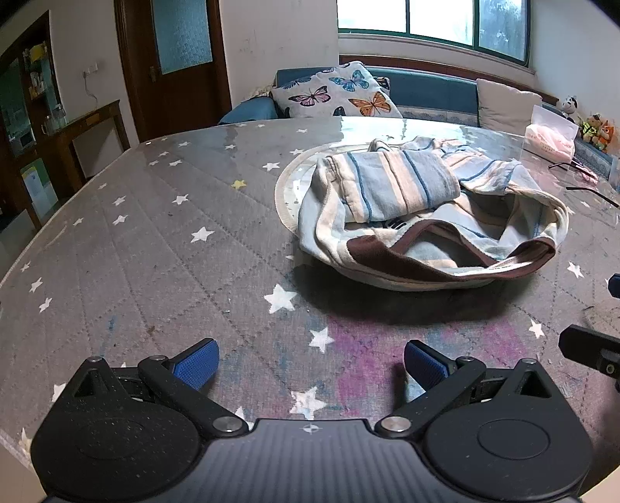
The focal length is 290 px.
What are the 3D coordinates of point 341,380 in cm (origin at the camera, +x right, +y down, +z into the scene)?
(1.6, 6.2, 15.6)

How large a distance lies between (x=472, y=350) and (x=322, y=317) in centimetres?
10.3

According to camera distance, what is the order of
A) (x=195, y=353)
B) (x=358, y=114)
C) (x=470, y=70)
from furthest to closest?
(x=470, y=70) → (x=358, y=114) → (x=195, y=353)

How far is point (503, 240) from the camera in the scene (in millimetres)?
212

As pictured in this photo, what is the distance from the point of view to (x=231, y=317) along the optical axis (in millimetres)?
193

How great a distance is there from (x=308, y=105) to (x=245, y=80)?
27.88 inches

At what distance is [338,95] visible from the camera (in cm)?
135.3

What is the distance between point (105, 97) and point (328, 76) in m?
1.845

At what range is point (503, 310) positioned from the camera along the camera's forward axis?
0.182m

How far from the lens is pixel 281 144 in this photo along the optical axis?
0.443m

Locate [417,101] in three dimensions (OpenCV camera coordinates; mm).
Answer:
(699, -1136, 1578)

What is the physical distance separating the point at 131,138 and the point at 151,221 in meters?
2.332

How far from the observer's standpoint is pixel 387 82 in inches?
58.90

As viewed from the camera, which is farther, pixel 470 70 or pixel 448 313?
pixel 470 70

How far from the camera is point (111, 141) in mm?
1863

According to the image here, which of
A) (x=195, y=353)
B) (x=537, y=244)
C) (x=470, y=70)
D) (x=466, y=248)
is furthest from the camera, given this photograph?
(x=470, y=70)

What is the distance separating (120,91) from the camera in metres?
1.579

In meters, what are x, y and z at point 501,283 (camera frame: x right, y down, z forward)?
(0.156, 0.009, 0.202)

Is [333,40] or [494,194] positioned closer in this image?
[494,194]

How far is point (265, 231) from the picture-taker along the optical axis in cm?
26.3

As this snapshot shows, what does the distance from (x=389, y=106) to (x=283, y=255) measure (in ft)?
5.107

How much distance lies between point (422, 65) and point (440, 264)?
2.320m

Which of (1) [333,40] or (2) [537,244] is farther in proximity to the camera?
(1) [333,40]
